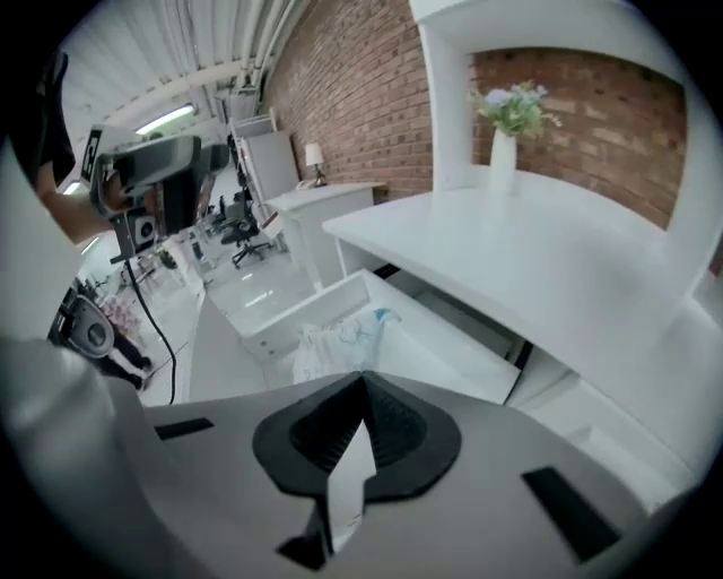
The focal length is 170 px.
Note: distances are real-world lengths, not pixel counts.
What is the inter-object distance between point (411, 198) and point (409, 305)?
0.953 ft

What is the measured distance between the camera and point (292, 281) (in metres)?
1.59

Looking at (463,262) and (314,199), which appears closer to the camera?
(463,262)

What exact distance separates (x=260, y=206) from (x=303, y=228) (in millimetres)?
1630

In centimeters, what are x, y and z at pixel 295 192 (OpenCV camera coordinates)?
(-63.3, -89.1, 142.6)

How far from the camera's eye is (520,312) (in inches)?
4.02

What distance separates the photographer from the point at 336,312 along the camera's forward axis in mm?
369

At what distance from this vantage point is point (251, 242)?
2.36m

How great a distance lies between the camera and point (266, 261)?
80.29 inches

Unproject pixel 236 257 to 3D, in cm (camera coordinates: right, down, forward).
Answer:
(-175.5, -42.6, 205.0)

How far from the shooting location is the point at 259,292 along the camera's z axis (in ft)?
5.04

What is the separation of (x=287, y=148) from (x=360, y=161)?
1424 millimetres

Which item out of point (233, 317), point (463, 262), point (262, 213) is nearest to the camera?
point (463, 262)

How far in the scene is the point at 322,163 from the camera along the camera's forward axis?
146.6 centimetres

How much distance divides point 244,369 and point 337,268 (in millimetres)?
871

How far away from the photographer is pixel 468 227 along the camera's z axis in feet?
0.72

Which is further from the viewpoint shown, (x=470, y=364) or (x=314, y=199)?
(x=314, y=199)
